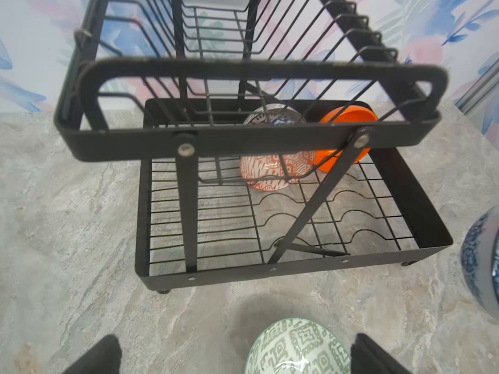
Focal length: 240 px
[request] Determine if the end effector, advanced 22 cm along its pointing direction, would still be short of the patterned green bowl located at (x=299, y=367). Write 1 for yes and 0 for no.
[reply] 0
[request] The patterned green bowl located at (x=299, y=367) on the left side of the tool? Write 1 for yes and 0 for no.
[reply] 0
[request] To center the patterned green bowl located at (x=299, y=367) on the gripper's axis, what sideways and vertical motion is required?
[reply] right: 7.4 cm, down: 19.7 cm
